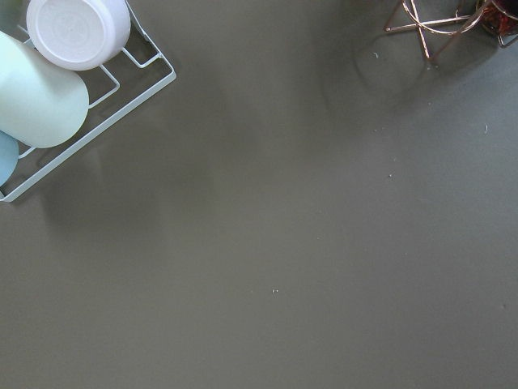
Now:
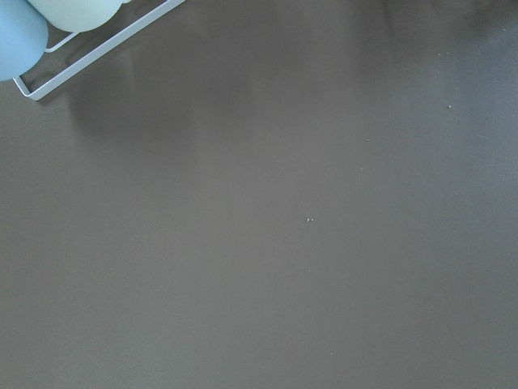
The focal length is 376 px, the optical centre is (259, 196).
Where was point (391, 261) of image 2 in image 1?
[354, 323]
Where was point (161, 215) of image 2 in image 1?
[134, 300]
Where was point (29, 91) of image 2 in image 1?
[4, 195]
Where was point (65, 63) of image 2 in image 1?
[37, 165]
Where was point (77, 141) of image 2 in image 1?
[50, 236]
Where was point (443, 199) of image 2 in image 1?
[395, 260]
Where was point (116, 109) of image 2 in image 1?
[86, 203]
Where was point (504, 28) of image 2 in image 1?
[430, 102]
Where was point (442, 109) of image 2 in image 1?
[384, 178]
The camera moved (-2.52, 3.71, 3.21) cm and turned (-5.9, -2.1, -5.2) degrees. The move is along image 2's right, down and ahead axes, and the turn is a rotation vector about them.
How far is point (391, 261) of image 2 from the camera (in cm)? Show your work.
Same point in image 1: (354, 323)
Lens distortion: small
Without the rotation = (354, 323) rotated by (5.9, 2.1, 5.2) degrees = (356, 291)
Parallax in x = 356 - 391 = -35 px
Pixels from centre = 356 - 259 = 97 px
Depth = (focal length * move right - pixels from centre * move ahead) / parallax = (376 * (-2.52) - 97 * 3.21) / (-35) = (-947.52 - 311.37) / (-35) = -1258.89 / (-35) = 36.0 cm
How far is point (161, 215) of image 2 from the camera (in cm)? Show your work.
Same point in image 1: (134, 300)
Lens distortion: small
Without the rotation = (134, 300) rotated by (5.9, 2.1, 5.2) degrees = (145, 248)
Parallax in y = 248 - 215 = 33 px
Pixels from centre = 248 - 196 = 52 px
Depth = (focal length * move down - pixels from centre * move ahead) / parallax = (376 * 3.71 - 52 * 3.21) / 33 = (1394.96 - 166.92) / 33 = 1228.04 / 33 = 37.2 cm
